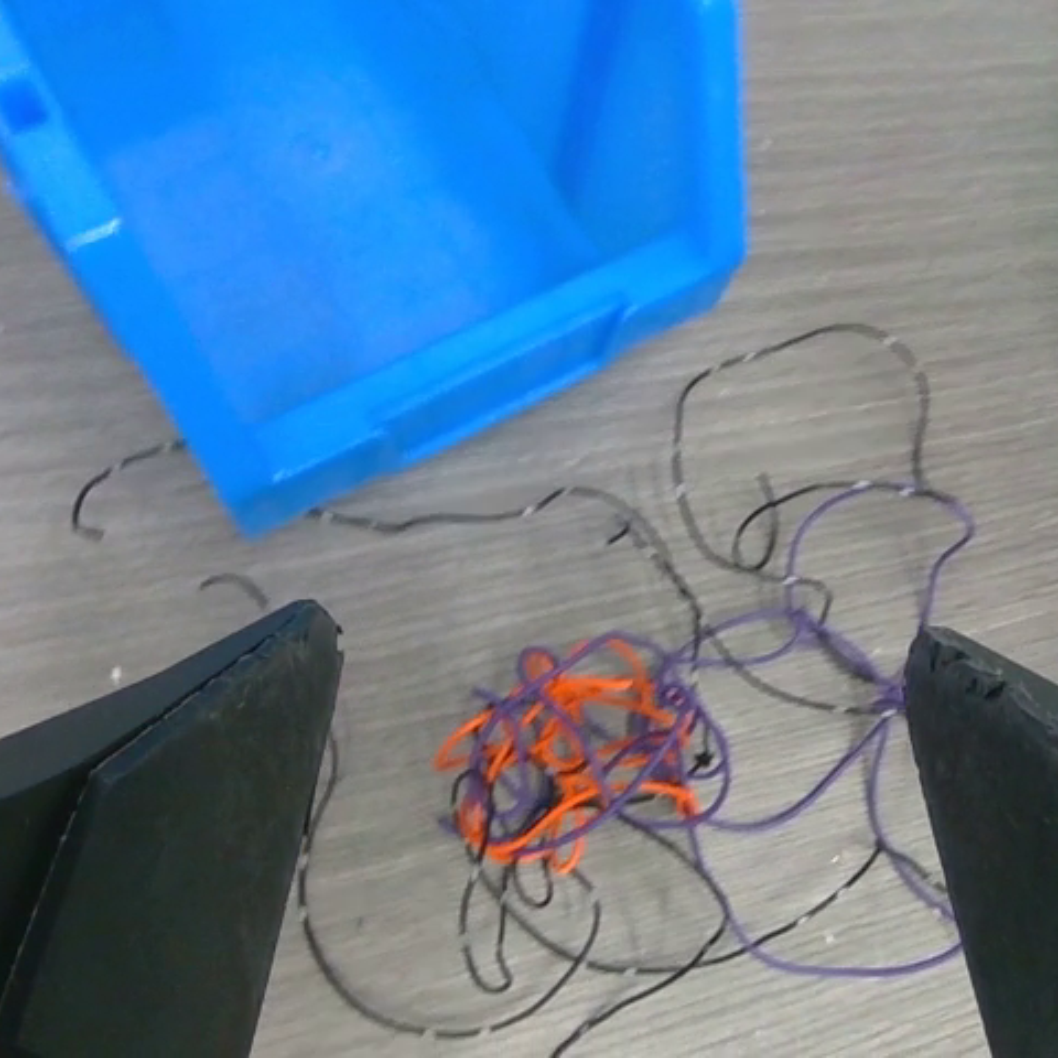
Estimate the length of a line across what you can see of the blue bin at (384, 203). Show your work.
True size ≈ 16.0 cm
Opposite edges: (67, 266), (737, 266)
Size in pixels = 737 - 67 = 670 px
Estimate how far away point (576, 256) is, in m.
0.312
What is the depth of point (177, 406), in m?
0.197
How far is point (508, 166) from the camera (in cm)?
31.6
